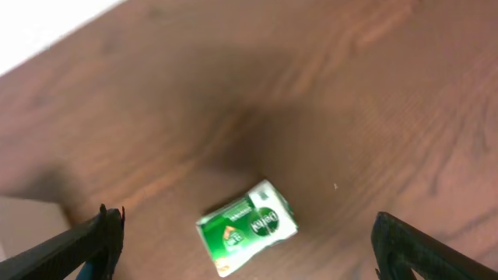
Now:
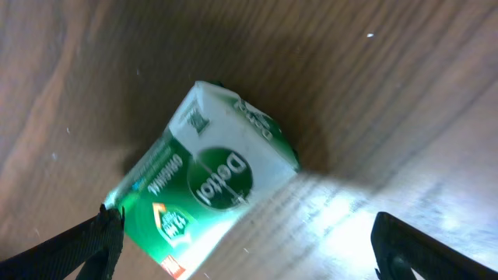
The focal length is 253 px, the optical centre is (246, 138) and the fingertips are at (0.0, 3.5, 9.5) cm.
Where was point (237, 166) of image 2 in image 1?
[273, 217]
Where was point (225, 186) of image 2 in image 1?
[265, 225]
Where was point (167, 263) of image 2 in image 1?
[220, 261]
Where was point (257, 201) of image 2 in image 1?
[277, 239]
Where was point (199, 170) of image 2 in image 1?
[256, 215]
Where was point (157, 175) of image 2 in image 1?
[237, 213]
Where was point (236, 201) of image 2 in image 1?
[268, 233]
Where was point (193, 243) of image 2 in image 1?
[241, 250]
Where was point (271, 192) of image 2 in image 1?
[284, 235]
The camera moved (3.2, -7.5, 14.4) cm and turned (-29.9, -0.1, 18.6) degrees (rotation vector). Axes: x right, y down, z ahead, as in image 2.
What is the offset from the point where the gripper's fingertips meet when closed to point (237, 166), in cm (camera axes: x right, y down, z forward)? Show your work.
Same point in image 1: (273, 217)
Lens distortion: small
Corrected for the turn = (273, 217) rotated by (29.9, 0.1, -18.6) degrees = (275, 71)
Disparity in y = 71 − 166 = -95 px
Pixels from centre = 71 − 138 = -67 px
Depth = (focal length × move down − pixels from centre × move ahead) / disparity = (253 × (-7.5) − (-67) × 14.4) / (-95) = (-1897.5 − (-964.8)) / (-95) = -932.7 / (-95) = 9.8 cm
Right of the camera = (x − centre x) × depth / focal length = (237 − 246) × 9.8 / 253 = -0.3 cm
Down from the camera = (y − centre y) × depth / focal length = (166 − 138) × 9.8 / 253 = 1.1 cm
Offset = (right, down, depth) − fingertips = (-0.3, 1.1, 9.8) − (0.0, 3.5, 9.5) = (-0.3, -2.4, 0.3) cm
Between the fingers? no
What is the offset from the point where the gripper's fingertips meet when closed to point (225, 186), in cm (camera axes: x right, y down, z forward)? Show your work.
Same point in image 1: (265, 225)
Lens distortion: small
Corrected for the turn = (265, 225) rotated by (29.9, 0.1, -18.6) degrees = (270, 81)
Disparity in y = 81 − 186 = -105 px
Pixels from centre = 81 − 138 = -57 px
Depth = (focal length × move down − pixels from centre × move ahead) / disparity = (253 × (-7.5) − (-57) × 14.4) / (-105) = (-1897.5 − (-820.8)) / (-105) = -1076.7 / (-105) = 10.3 cm
Right of the camera = (x − centre x) × depth / focal length = (225 − 246) × 10.3 / 253 = -0.9 cm
Down from the camera = (y − centre y) × depth / focal length = (186 − 138) × 10.3 / 253 = 2.0 cm
Offset = (right, down, depth) − fingertips = (-0.9, 2.0, 10.3) − (0.0, 3.5, 9.5) = (-0.9, -1.5, 0.8) cm
Between the fingers? maybe
